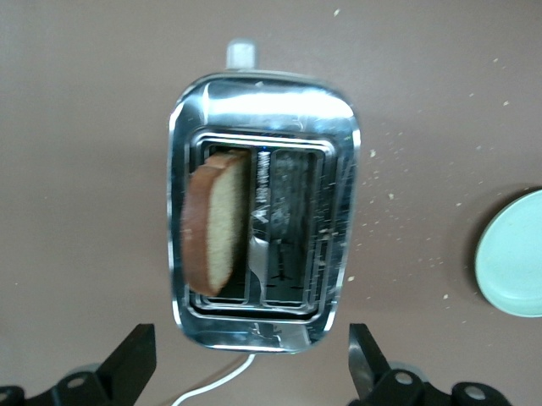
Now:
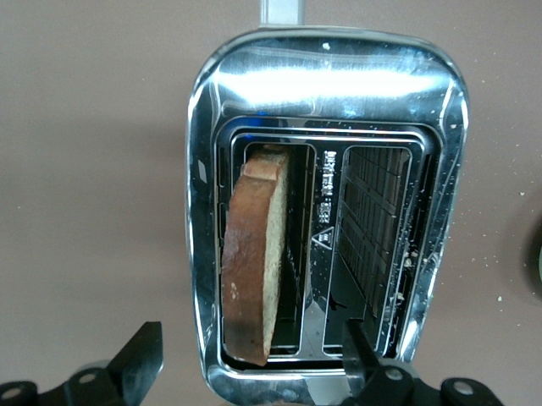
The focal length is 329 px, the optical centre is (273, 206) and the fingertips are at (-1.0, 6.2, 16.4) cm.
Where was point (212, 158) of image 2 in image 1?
[185, 154]
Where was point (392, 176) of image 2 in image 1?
[310, 173]
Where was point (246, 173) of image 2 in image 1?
[205, 164]
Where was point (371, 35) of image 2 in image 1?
[288, 77]
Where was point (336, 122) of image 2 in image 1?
[269, 133]
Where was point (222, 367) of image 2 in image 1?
[187, 306]
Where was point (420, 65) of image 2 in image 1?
[322, 97]
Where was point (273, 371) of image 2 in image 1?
[227, 317]
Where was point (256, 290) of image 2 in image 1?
[201, 234]
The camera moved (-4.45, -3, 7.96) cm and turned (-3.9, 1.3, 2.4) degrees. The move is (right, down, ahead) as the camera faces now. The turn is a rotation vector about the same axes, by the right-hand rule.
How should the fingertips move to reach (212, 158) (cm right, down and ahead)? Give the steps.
Match in image 1: (185, 154)
Lens distortion: small
Corrected for the turn = (185, 154) rotated by (3.9, -1.3, -2.4) degrees = (173, 134)
Disparity in x = 173 − 212 = -39 px
Pixels from centre = 173 − 273 = -100 px
Depth = (focal length × move right − pixels from centre × move ahead) / disparity = (329 × (-4.45) − (-100) × 7.96) / (-39) = (-1464.05 − (-796)) / (-39) = -668.05 / (-39) = 17.1 cm
Right of the camera = (x − centre x) × depth / focal length = (212 − 273) × 17.1 / 329 = -3.2 cm
Down from the camera = (y − centre y) × depth / focal length = (158 − 206) × 17.1 / 329 = -2.5 cm
From the fingertips = (right, down, depth) − fingertips = (-3.2, -2.5, 17.1) − (-1.0, 6.2, 16.4) = (-2.2, -8.7, 0.7) cm
If I closed now, would that point be between the fingertips? no
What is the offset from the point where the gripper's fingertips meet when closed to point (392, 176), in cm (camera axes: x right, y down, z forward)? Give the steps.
Match in image 1: (310, 173)
Lens distortion: small
Corrected for the turn = (310, 173) rotated by (3.9, -1.3, -2.4) degrees = (301, 149)
Disparity in x = 301 − 392 = -91 px
Pixels from centre = 301 − 273 = 28 px
Depth = (focal length × move right − pixels from centre × move ahead) / disparity = (329 × (-4.45) − 28 × 7.96) / (-91) = (-1464.05 − 222.88) / (-91) = -1686.93 / (-91) = 18.5 cm
Right of the camera = (x − centre x) × depth / focal length = (392 − 273) × 18.5 / 329 = 6.7 cm
Down from the camera = (y − centre y) × depth / focal length = (176 − 206) × 18.5 / 329 = -1.7 cm
From the fingertips = (right, down, depth) − fingertips = (6.7, -1.7, 18.5) − (-1.0, 6.2, 16.4) = (7.7, -7.9, 2.1) cm
If I closed now, would that point be between the fingertips? no
